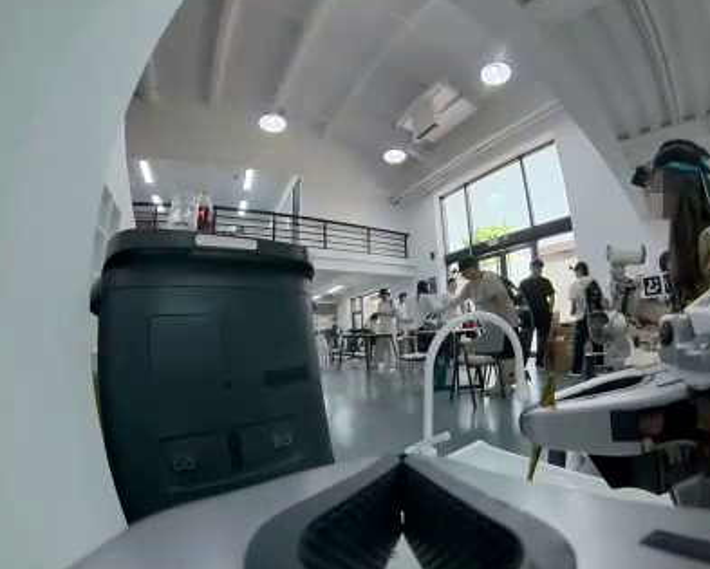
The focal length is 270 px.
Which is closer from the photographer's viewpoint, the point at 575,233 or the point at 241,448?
the point at 241,448

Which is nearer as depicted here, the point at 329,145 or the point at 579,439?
the point at 579,439

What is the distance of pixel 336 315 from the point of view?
6.571 m

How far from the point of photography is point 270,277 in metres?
0.674

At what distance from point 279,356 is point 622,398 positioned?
0.649 metres

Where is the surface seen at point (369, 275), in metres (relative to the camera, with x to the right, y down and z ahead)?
(0.344, -0.224, 6.597)

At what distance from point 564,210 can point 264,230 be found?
5942 mm

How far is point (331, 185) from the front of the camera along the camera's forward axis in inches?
247.92

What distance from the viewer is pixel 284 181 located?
19.477 feet

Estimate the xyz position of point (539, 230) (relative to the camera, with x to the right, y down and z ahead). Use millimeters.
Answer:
(3496, -1153, 4562)

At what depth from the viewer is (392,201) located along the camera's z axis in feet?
22.948

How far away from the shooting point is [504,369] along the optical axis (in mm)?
2589

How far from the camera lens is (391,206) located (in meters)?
7.067

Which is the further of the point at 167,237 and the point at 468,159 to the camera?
the point at 468,159

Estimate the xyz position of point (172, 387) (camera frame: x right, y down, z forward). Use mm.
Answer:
(-383, 199, 495)

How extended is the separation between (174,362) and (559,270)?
5.602 meters

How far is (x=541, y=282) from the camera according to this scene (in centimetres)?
370.8

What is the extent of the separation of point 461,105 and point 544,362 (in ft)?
16.439

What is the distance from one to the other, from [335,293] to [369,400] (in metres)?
3.907

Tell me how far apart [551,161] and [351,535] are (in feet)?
20.305

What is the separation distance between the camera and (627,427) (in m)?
0.088

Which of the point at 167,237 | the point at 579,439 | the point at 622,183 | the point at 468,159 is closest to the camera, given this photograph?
the point at 579,439

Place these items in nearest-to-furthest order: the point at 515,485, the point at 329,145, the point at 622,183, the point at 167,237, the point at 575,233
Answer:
1. the point at 515,485
2. the point at 167,237
3. the point at 622,183
4. the point at 575,233
5. the point at 329,145
